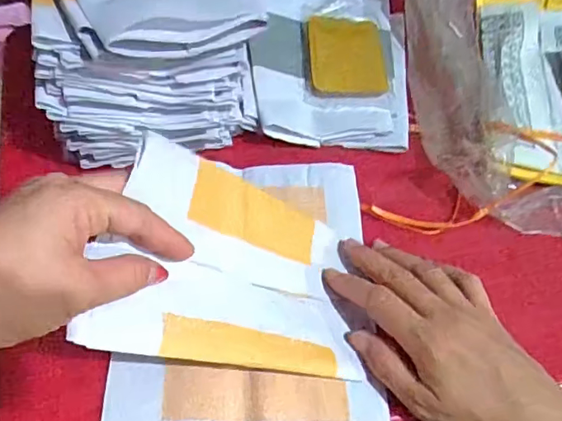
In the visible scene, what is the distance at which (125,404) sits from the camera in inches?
11.94

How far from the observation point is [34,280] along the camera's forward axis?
7.90 inches

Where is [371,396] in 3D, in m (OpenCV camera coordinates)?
(0.058, 0.119, 0.329)

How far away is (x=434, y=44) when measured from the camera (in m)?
0.521

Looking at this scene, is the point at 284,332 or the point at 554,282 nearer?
the point at 284,332

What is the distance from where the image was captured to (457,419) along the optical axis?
0.295m

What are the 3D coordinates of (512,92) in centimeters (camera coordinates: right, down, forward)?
(20.6, -10.4, 50.1)

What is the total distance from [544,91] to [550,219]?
5.45 inches

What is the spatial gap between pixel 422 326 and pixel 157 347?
15.9 centimetres

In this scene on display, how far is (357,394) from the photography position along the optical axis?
12.94 inches

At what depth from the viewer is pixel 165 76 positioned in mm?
360

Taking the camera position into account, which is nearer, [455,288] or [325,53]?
[455,288]

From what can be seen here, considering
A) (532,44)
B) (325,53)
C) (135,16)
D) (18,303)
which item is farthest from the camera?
(532,44)

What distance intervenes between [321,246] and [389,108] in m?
0.156

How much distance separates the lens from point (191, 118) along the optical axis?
0.397 meters

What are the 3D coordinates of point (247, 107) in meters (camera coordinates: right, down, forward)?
(-0.029, -0.084, 0.438)

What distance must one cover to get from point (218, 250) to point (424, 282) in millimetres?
141

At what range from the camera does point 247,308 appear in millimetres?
313

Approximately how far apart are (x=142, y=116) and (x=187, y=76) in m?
0.045

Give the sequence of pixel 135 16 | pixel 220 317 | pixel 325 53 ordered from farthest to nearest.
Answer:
pixel 325 53 → pixel 135 16 → pixel 220 317

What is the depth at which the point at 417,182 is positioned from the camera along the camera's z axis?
450mm

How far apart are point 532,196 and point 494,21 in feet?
0.712

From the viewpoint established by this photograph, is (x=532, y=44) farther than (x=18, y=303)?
Yes
